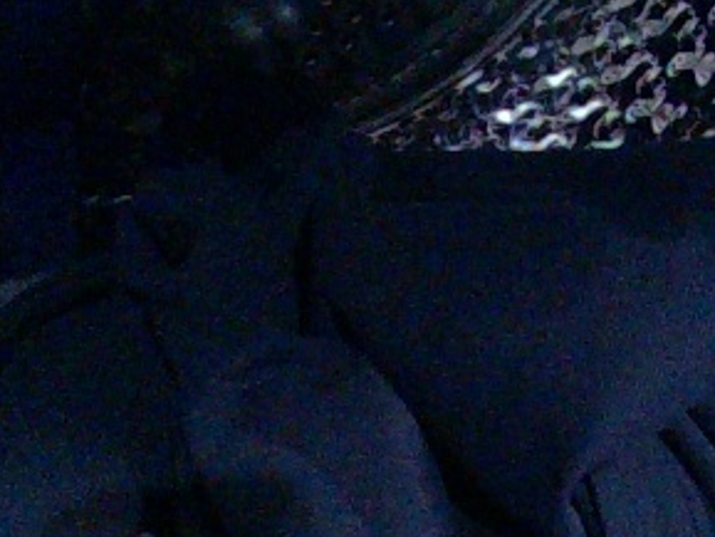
Question: Camera distance of pixel (548,65)?
Answer: About 23.0 inches.

Question: Find the real distance, not the image one, between pixel (416,404) and pixel (476,535).
Answer: Somewhere around 1.3 inches.

Question: In this image, is pixel (476,535) over 20 inches away from the camera? (yes/no)
Answer: No.

Question: Estimate how far from the lens pixel (701,293) is.
Answer: About 8.0 inches from the camera.

Question: Find the depth of pixel (325,367).
Answer: Around 9.0 inches.

Question: I'd like to know the distance between pixel (421,357) and pixel (325,367).
Answer: Estimated: 0.9 inches.

Question: what depth is pixel (416,404) at
Answer: Pixel (416,404) sits about 8.6 inches away.

Question: Estimate the distance between the camera and pixel (693,501).
Answer: Close to 8.0 inches.

